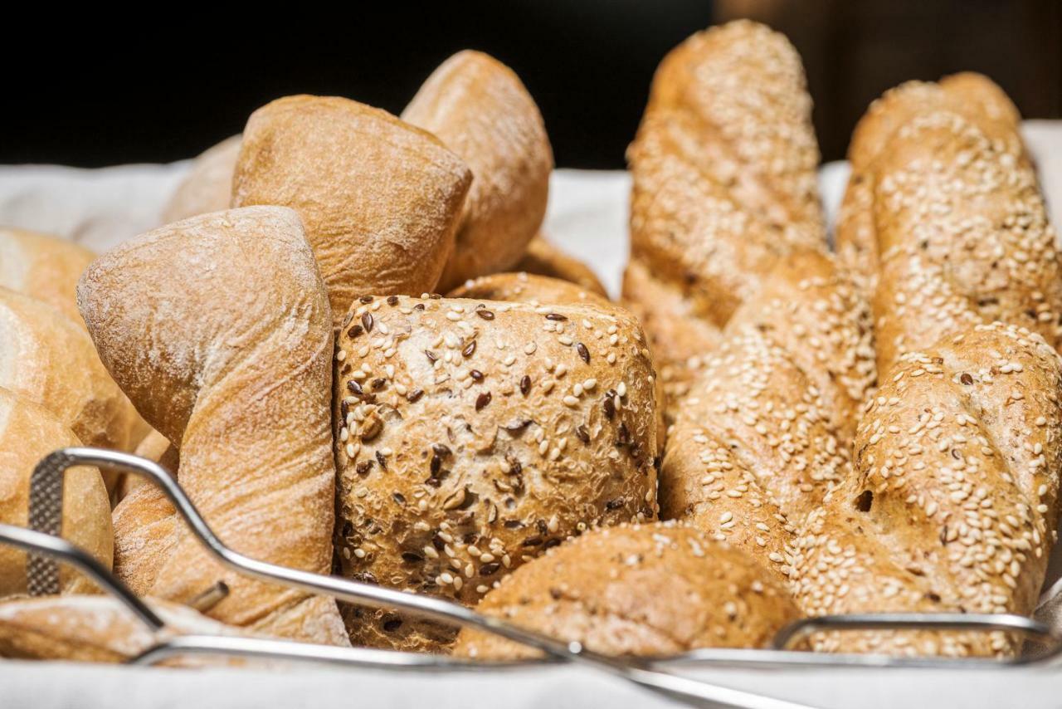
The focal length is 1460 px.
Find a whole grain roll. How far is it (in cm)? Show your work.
Pixel: (484, 442)
Opposite edges: (340, 554), (636, 325)
Span in the image = √((636 - 340)² + (554 - 325)²) = 374 px
True span ≈ 9.0 cm
Depth = focal length · true span / span in the image = 1460 · 9.0 / 374 = 35.1 cm
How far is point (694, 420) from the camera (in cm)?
41.6
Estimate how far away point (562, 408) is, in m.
0.348
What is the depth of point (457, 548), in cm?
34.8
